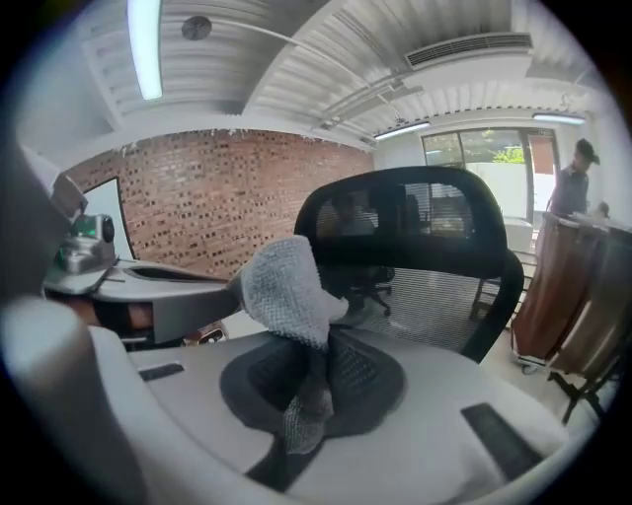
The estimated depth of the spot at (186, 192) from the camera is 1.30 meters.
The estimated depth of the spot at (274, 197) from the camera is 2.03 meters.
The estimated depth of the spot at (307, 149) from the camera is 2.30 meters.
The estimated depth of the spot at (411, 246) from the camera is 0.21 meters.
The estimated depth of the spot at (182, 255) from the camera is 1.37 meters.
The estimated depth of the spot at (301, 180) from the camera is 2.29 meters.
